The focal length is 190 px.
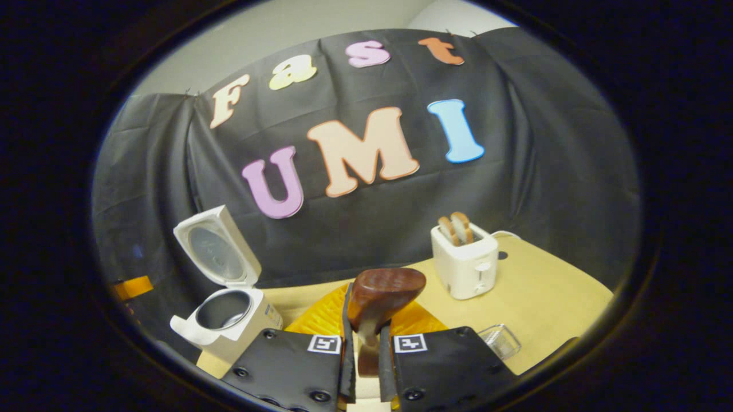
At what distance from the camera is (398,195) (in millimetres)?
663

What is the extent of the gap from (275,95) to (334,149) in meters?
0.409

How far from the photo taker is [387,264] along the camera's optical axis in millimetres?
731

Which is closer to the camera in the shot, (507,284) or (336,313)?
(336,313)

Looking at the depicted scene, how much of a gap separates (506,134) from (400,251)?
2.514 feet

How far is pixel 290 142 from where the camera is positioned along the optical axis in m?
0.604

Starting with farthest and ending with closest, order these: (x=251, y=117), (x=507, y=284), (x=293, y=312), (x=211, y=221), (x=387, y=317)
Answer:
(x=251, y=117) → (x=293, y=312) → (x=507, y=284) → (x=211, y=221) → (x=387, y=317)

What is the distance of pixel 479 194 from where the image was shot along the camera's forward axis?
631mm

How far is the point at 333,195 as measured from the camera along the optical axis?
0.665 metres

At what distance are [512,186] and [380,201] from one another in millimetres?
605

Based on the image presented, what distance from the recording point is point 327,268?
0.739 metres

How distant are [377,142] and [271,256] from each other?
0.703m

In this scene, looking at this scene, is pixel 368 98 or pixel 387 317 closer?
pixel 387 317

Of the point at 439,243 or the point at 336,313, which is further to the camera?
the point at 439,243

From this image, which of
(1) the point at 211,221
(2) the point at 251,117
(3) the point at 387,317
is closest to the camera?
(3) the point at 387,317

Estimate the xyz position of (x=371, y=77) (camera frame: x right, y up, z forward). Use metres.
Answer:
(0.020, 0.627, 0.560)

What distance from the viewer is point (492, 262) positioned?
0.315 metres

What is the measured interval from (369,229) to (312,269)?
1.082 ft

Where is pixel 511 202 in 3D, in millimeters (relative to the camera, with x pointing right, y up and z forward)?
(649, 41, 626)

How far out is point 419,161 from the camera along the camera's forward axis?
636 mm

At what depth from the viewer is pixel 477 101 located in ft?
1.861

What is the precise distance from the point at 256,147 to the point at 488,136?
96.9 cm

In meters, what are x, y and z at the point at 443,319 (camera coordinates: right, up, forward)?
(0.181, -0.290, 0.329)
